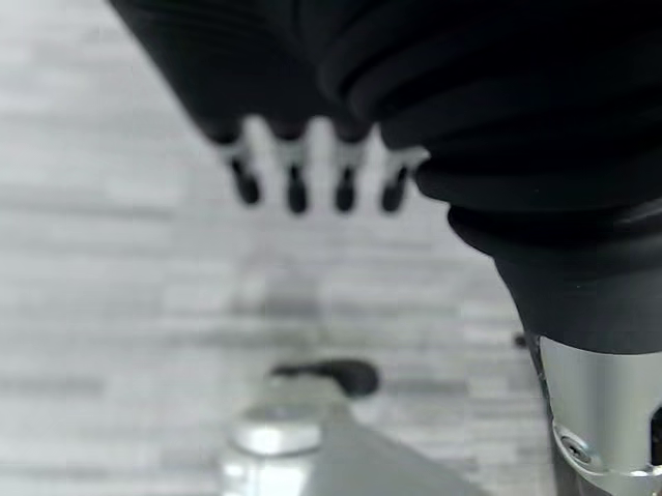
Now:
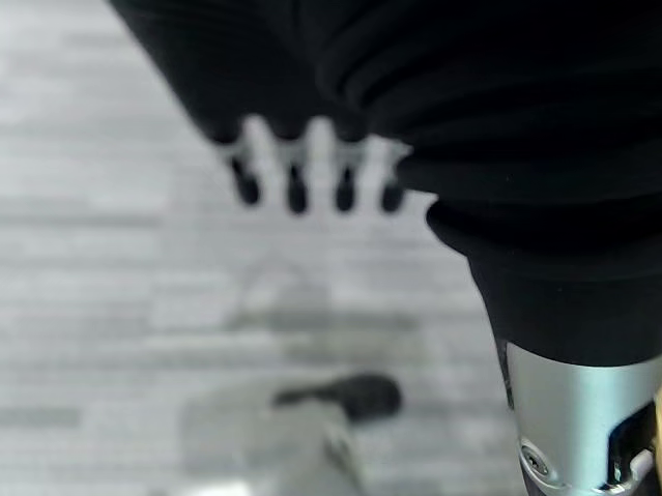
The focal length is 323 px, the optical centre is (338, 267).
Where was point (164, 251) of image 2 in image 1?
[174, 242]
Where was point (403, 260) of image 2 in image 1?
[387, 258]
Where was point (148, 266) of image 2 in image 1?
[160, 256]
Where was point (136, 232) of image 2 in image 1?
[148, 225]
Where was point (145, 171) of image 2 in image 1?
[156, 168]
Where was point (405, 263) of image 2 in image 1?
[389, 261]
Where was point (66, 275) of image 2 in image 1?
[86, 262]
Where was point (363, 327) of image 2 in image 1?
[349, 316]
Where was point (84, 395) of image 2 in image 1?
[104, 367]
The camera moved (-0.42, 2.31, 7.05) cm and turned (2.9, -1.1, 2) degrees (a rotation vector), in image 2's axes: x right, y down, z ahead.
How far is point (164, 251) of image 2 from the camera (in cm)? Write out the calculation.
In image 1: (174, 242)
Lens distortion: small
With the camera's turn undone = (174, 242) rotated by (-2.9, 1.1, -2) degrees = (182, 264)
Disparity in x = 182 − 164 = 18 px
Pixels from centre = 182 − 338 = -156 px
Depth = (focal length × move right − pixels from centre × move ahead) / disparity = (323 × (-0.42) − (-156) × 7.05) / 18 = (-135.66 − (-1099.8)) / 18 = 964.14 / 18 = 53.6 cm
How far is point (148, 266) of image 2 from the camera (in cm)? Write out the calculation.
In image 1: (160, 256)
Lens distortion: small
With the camera's turn undone = (160, 256) rotated by (-2.9, 1.1, -2) degrees = (168, 278)
Disparity in x = 168 − 148 = 20 px
Pixels from centre = 168 − 338 = -170 px
Depth = (focal length × move right − pixels from centre × move ahead) / disparity = (323 × (-0.42) − (-170) × 7.05) / 20 = (-135.66 − (-1198.5)) / 20 = 1062.84 / 20 = 53.1 cm
